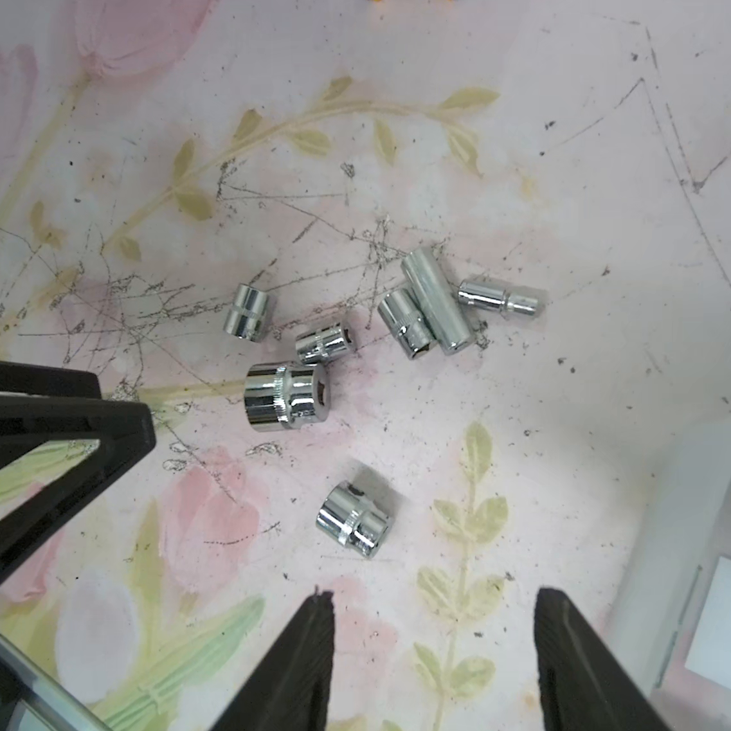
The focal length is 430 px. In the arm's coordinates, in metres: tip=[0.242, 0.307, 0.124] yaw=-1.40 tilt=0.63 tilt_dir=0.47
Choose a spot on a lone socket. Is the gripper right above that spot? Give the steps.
Lone socket: pixel (354, 520)
Where the gripper would land: (482, 519)
Offset right in the image ≈ -0.055 m
Offset up in the image ≈ 0.001 m
Image right, in the arm's axes = (cos(yaw), sin(yaw)) = (cos(-1.40), sin(-1.40)) = (0.170, -0.985)
Image up, in the arm's axes = (-sin(yaw), cos(yaw)) = (0.985, 0.170)
Move = offset right · image right + offset up · image up = -0.055 · (0.170, -0.985) + 0.001 · (0.985, 0.170) = (-0.008, 0.054) m
Goal = tip + move = (0.242, 0.307) + (-0.008, 0.054) = (0.234, 0.361) m
Distance to move = √((-0.008)² + 0.054²) = 0.055 m
Lined up (within 0.02 m)? 0.055 ≥ 0.02, so no
